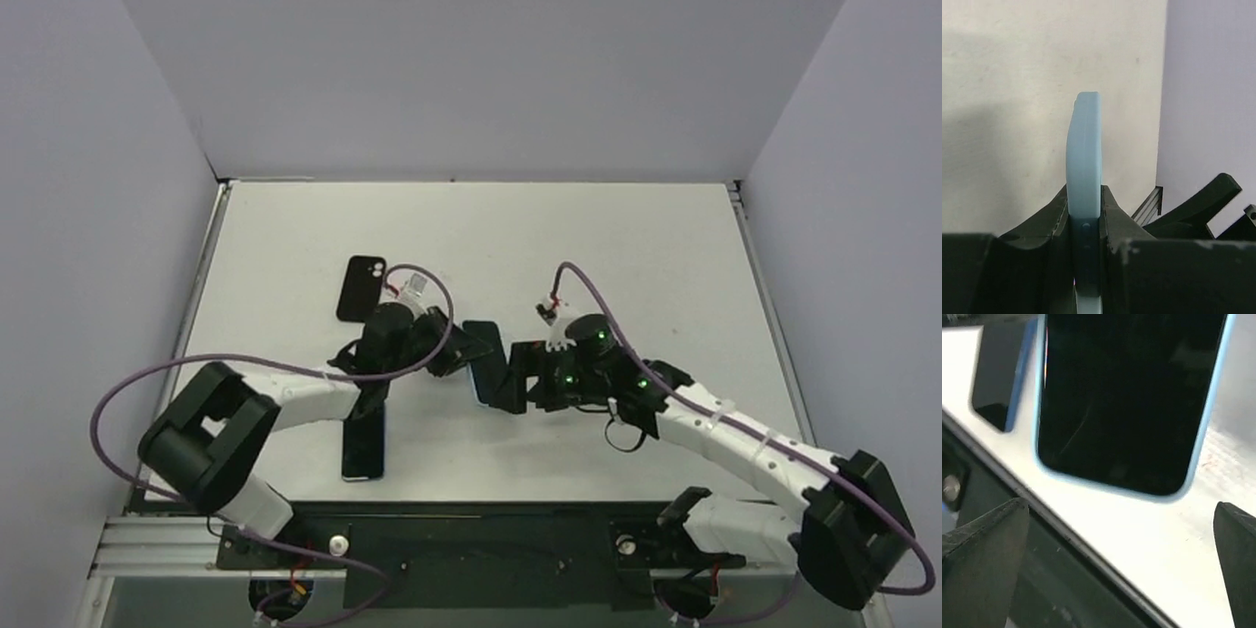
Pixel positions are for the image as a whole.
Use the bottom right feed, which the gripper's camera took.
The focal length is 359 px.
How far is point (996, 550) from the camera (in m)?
0.11
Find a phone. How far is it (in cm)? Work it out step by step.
Position in the image: (1130, 374)
Edges: (1045, 337), (1211, 374)
Size in the image = √((1211 - 1045)² + (374 - 337)²) = 170 px
Real size ≈ 7.0 cm
Depth = focal length × real size / size in the image = 359 × 7.0 / 170 = 14.8 cm
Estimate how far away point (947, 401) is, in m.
0.42
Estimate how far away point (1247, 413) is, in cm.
22.5
